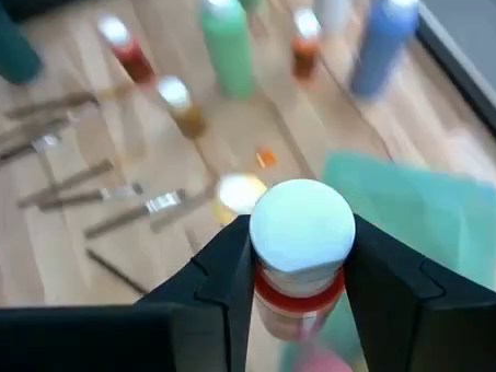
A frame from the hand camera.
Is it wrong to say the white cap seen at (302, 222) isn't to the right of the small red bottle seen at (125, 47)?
yes
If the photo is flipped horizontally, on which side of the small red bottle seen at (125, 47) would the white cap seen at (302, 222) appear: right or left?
left
